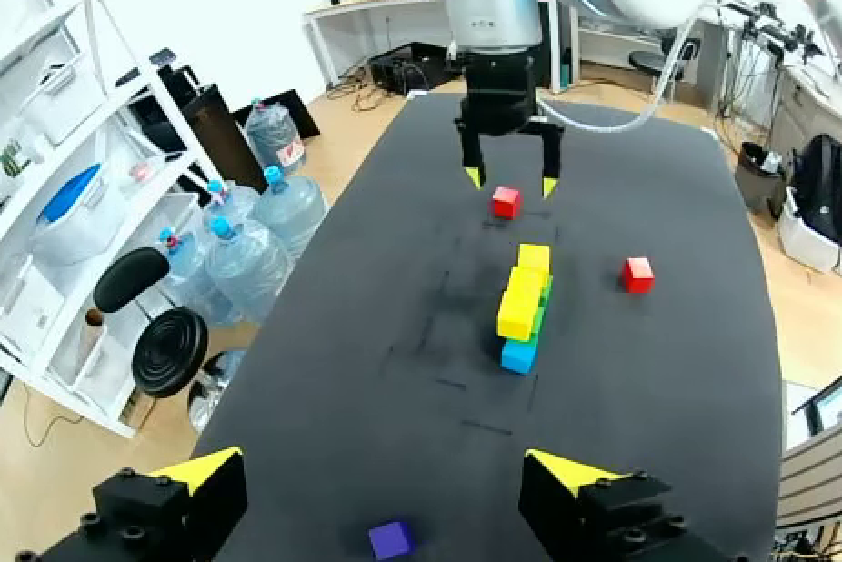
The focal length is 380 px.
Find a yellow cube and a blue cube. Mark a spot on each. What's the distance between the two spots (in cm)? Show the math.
Yellow cube: at (515, 317), depth ≈ 31.4 cm
Blue cube: at (519, 353), depth ≈ 35.5 cm
Offset in the image plane ≈ 4.1 cm
Depth offset = 35.5 − 31.4 = 4.1 cm
Distance = √(offset in the image plane² + depth offset²) = √(4.1² + 4.1²) = 5.8 cm
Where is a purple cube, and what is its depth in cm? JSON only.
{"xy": [390, 539], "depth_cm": 29.1}
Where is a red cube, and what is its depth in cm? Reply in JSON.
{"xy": [506, 199], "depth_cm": 47.5}
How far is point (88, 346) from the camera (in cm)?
114.2
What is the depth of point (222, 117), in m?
1.55
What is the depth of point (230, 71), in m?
1.84
